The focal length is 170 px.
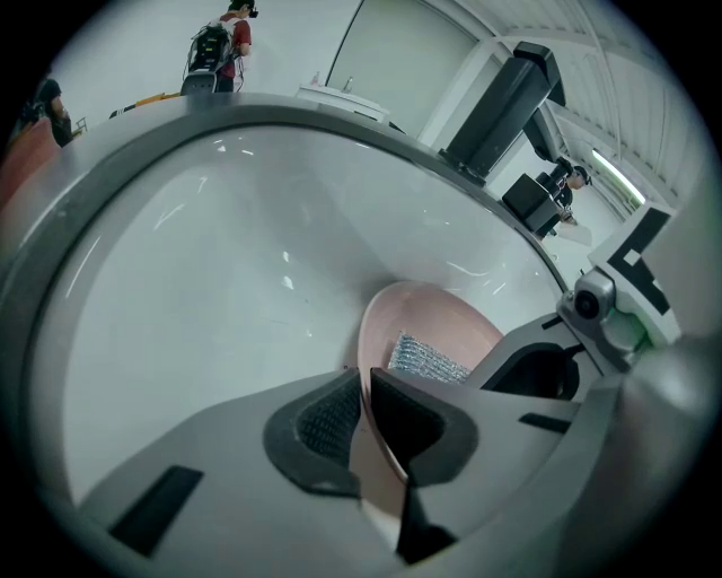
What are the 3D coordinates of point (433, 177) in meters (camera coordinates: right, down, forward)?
(0.062, -0.094, 0.125)

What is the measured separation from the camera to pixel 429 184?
0.127 meters

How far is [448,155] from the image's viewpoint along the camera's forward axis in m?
0.147

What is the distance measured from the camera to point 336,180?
0.108 m

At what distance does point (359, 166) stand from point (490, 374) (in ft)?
0.557

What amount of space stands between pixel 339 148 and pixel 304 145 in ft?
0.077

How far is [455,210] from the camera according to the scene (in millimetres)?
150

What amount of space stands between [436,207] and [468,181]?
4.2cm

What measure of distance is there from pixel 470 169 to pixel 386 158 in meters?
0.107

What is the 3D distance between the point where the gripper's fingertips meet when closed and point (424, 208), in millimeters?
138

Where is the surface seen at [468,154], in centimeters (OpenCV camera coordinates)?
(11.2, -13.8, 13.2)

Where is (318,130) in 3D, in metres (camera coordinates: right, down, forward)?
(-0.028, -0.103, 0.086)

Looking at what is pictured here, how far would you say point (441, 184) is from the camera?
129 mm

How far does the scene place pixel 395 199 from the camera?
0.425 ft

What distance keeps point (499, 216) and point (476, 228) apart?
3.9 cm

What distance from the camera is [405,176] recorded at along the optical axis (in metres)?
0.120

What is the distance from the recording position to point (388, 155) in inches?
4.23

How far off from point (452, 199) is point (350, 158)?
103mm

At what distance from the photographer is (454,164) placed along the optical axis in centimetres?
14.2
